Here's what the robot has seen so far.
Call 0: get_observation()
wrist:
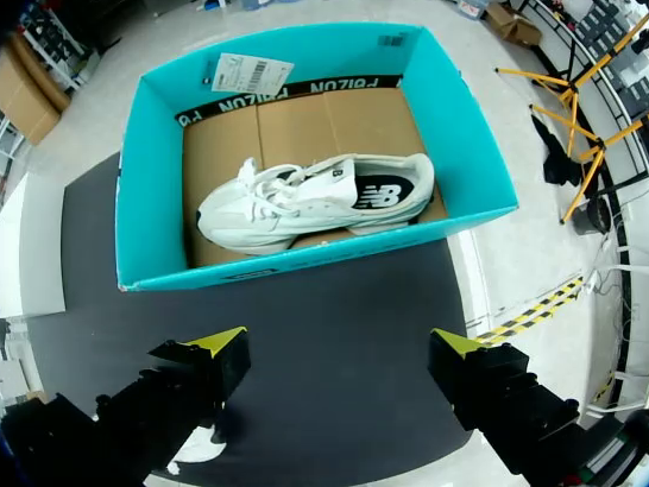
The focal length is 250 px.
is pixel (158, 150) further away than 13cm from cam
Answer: yes
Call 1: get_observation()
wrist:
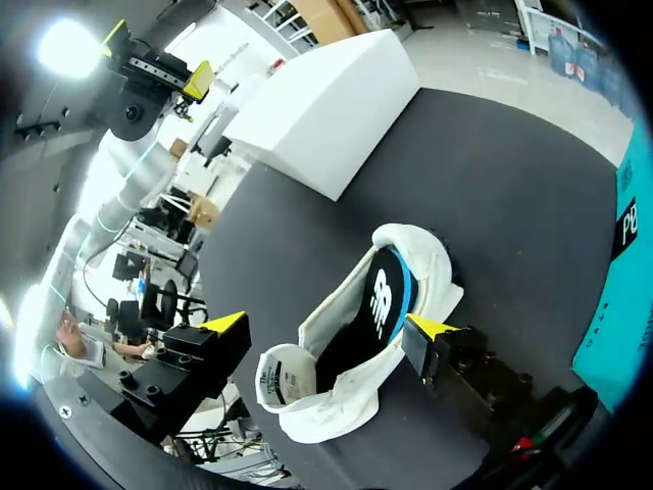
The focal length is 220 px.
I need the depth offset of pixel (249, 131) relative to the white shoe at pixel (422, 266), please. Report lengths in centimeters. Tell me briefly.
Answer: The gap is 18.9cm.
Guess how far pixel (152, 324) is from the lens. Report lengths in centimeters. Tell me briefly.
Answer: I'd say 153.3cm.
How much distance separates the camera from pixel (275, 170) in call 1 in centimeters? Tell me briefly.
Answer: Somewhere near 50.3cm.
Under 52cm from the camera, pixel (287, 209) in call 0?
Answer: yes
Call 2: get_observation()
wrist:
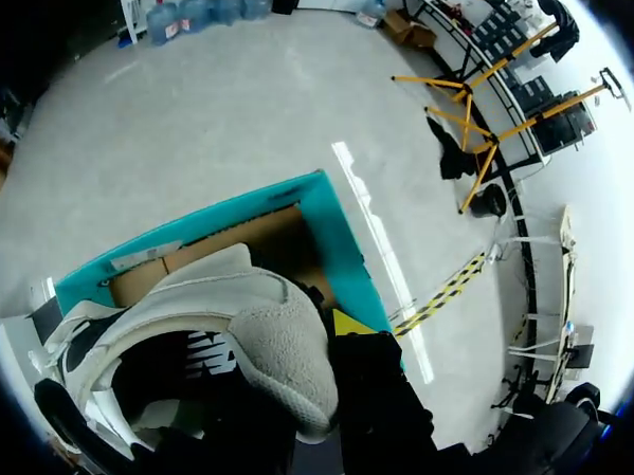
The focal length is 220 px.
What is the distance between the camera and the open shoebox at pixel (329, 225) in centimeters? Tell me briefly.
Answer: The depth is 28.3cm.
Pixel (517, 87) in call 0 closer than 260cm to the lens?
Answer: yes
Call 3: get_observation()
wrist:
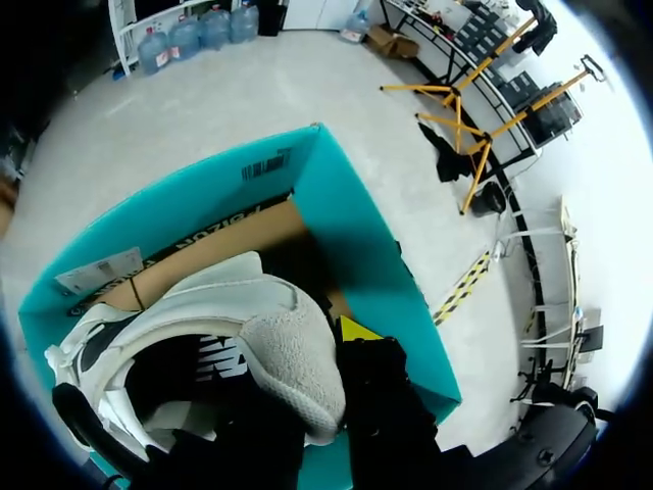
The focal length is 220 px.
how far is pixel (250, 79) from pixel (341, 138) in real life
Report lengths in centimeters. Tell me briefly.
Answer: Estimated: 86.2cm.
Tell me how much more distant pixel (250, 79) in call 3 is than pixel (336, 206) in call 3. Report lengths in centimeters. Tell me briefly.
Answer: It's 101.8cm farther away.
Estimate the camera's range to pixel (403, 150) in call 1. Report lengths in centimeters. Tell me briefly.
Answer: Looks like 30.3cm.
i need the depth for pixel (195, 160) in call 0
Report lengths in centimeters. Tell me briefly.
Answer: About 35.6cm.
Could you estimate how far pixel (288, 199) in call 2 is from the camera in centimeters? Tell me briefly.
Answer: Its depth is about 30.4cm.
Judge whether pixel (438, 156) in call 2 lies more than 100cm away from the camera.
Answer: yes
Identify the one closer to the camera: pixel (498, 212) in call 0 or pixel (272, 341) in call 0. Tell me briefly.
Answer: Pixel (498, 212) in call 0 sits closer.
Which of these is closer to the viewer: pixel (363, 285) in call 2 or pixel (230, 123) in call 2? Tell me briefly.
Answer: It looks like pixel (363, 285) in call 2 is nearer.
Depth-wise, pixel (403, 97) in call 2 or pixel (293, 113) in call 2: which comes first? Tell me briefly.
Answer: Pixel (293, 113) in call 2, I think.
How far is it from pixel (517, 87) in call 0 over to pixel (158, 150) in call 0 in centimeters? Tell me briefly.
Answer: Just about 234.5cm.
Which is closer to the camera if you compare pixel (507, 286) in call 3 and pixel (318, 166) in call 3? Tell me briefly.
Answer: Pixel (318, 166) in call 3, I think.
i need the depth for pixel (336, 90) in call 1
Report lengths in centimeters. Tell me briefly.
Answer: I'd estimate 23.7cm.
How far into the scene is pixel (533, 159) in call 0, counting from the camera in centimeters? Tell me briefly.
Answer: The depth is 119.3cm.
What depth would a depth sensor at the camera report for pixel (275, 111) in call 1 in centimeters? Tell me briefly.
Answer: Roughly 29.3cm.
